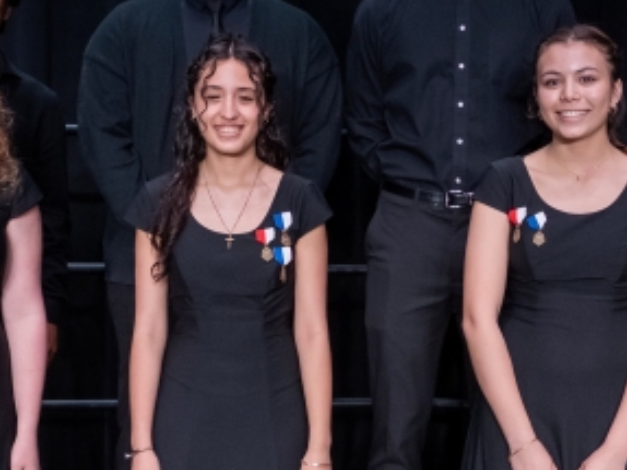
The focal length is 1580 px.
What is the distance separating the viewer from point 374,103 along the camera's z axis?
133 inches

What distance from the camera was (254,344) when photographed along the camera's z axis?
2.84 m

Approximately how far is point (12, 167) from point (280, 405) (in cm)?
65

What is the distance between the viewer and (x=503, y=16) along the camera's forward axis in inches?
130

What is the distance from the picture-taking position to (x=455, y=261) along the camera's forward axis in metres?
3.19

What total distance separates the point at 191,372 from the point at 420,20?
95 cm

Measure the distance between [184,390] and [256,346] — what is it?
15 cm

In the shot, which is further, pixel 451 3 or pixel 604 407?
pixel 451 3

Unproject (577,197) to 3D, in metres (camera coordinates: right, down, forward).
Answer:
(0.47, -0.07, 2.82)

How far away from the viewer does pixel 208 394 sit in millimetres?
2840

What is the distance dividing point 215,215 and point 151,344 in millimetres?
263

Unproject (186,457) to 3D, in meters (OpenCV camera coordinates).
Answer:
(-0.23, 0.40, 2.85)

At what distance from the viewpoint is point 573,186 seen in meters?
2.83

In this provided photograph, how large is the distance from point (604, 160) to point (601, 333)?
31cm

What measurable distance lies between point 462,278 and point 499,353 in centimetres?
44

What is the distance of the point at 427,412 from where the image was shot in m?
3.21

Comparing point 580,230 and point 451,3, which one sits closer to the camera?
point 580,230

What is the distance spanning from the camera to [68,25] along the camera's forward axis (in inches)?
172

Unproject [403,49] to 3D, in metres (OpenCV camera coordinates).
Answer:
(0.19, -0.39, 3.31)

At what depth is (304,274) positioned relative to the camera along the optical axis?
2857 mm
